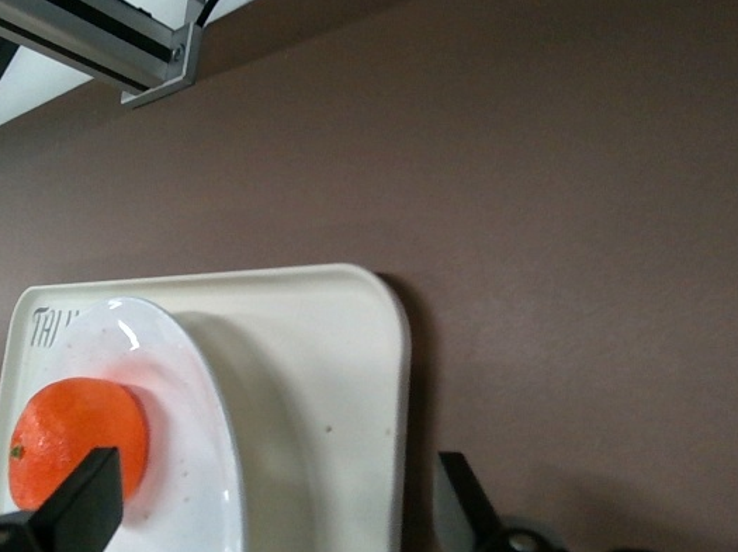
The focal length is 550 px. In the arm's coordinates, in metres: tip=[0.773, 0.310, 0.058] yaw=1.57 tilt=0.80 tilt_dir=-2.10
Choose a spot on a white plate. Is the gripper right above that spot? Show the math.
White plate: at (179, 544)
Spot straight below the gripper: (382, 452)
Error right in the picture: about -0.124 m
Error up in the picture: about -0.049 m
Picture right, in the arm's axes = (cos(yaw), sin(yaw)) = (cos(1.57), sin(1.57)) = (0.001, 1.000)
Picture up, in the arm's axes = (-sin(yaw), cos(yaw)) = (-1.000, 0.001)
Move = error right * picture right + error up * picture up = -0.124 * (0.001, 1.000) + (-0.049) * (-1.000, 0.001) = (0.049, -0.124) m
Target = tip + move = (0.773, 0.310) + (0.049, -0.124) = (0.822, 0.186) m
Distance to move = sqrt(0.049^2 + (-0.124)^2) = 0.133 m
Lined up (within 0.02 m)? 0.133 >= 0.02, so no
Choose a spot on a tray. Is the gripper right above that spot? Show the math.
Tray: at (304, 344)
Spot straight below the gripper: (382, 452)
Error right in the picture: about -0.038 m
Error up in the picture: about 0.043 m
Picture right, in the arm's axes = (cos(yaw), sin(yaw)) = (cos(1.57), sin(1.57)) = (0.001, 1.000)
Picture up, in the arm's axes = (-sin(yaw), cos(yaw)) = (-1.000, 0.001)
Move = error right * picture right + error up * picture up = -0.038 * (0.001, 1.000) + 0.043 * (-1.000, 0.001) = (-0.043, -0.038) m
Target = tip + move = (0.773, 0.310) + (-0.043, -0.038) = (0.730, 0.272) m
Distance to move = sqrt((-0.043)^2 + (-0.038)^2) = 0.057 m
Lined up (within 0.02 m)? 0.057 >= 0.02, so no
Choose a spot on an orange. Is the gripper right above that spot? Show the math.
Orange: at (79, 415)
Spot straight below the gripper: (382, 452)
Error right in the picture: about -0.147 m
Error up in the picture: about 0.014 m
Picture right, in the arm's axes = (cos(yaw), sin(yaw)) = (cos(1.57), sin(1.57)) = (0.001, 1.000)
Picture up, in the arm's axes = (-sin(yaw), cos(yaw)) = (-1.000, 0.001)
Move = error right * picture right + error up * picture up = -0.147 * (0.001, 1.000) + 0.014 * (-1.000, 0.001) = (-0.014, -0.147) m
Target = tip + move = (0.773, 0.310) + (-0.014, -0.147) = (0.759, 0.163) m
Distance to move = sqrt((-0.014)^2 + (-0.147)^2) = 0.148 m
Lined up (within 0.02 m)? 0.148 >= 0.02, so no
